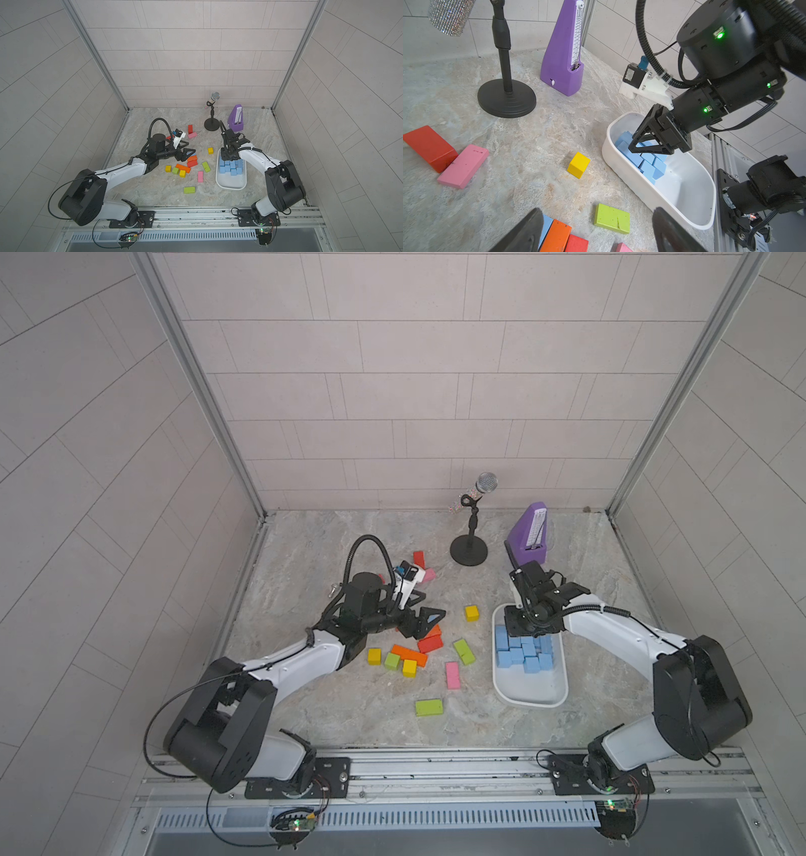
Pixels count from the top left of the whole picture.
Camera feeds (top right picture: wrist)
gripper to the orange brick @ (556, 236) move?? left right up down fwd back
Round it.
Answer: Left 2 in, then down 5 in, then forward 2 in
